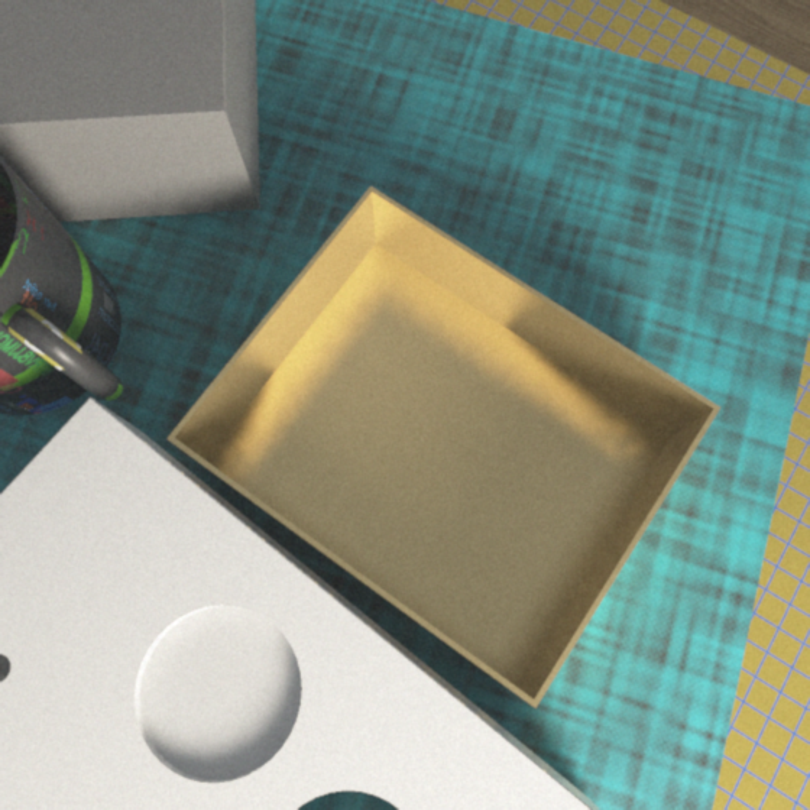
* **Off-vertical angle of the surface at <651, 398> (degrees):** 0
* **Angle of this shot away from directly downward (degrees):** 15
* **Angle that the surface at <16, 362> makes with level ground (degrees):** 90
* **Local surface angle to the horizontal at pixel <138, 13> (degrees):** 0
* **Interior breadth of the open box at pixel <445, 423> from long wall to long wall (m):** 0.114
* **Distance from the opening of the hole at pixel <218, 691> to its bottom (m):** 0.004
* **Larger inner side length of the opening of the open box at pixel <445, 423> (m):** 0.144
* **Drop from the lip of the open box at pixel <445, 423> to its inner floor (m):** 0.041
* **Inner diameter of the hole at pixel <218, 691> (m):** 0.050
